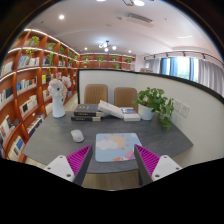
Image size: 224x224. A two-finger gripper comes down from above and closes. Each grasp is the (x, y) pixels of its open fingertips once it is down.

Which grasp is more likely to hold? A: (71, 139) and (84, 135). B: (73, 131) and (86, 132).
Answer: A

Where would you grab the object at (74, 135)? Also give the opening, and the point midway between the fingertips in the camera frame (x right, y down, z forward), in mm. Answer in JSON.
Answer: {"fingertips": [[70, 136], [84, 137]], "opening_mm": 90, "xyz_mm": [-205, 150, 477]}

